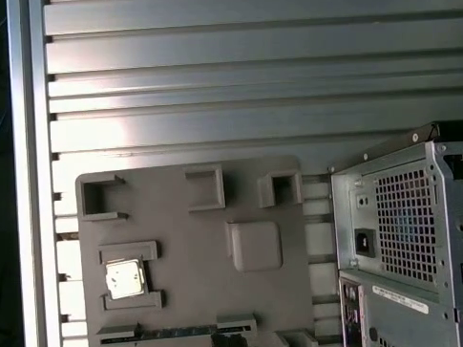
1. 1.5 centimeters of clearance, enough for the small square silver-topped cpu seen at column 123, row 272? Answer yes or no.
No
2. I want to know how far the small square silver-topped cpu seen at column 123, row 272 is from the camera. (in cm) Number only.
34.7
